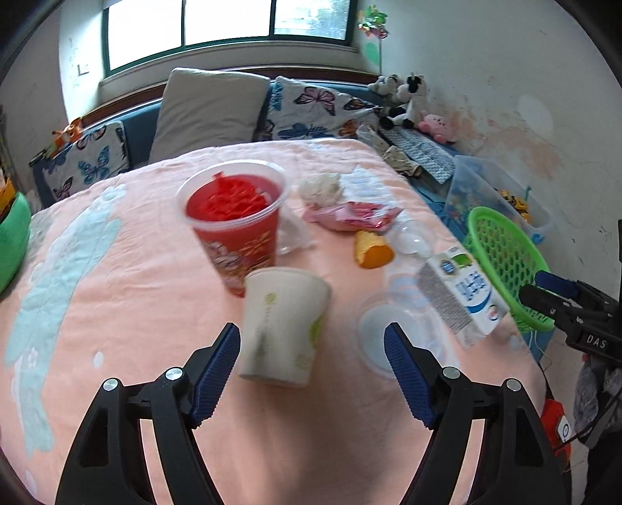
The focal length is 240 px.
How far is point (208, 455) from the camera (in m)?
0.134
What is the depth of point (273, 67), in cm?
108.1
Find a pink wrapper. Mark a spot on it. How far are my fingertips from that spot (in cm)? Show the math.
Where the fingertips would meet: at (309, 326), depth: about 13.1 cm
Pink wrapper: at (350, 216), depth: about 26.9 cm
Ahead = object depth - fingertip depth = 26.9 - 13.1 = 13.8 cm
Right of the fingertips: about 4.7 cm
Down from the fingertips: about -8.9 cm
Straight-line distance = sqrt(ahead^2 + right^2 + down^2) = sqrt(13.8^2 + 4.7^2 + (-8.9)^2) = 17.1 cm
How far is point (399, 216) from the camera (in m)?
0.343
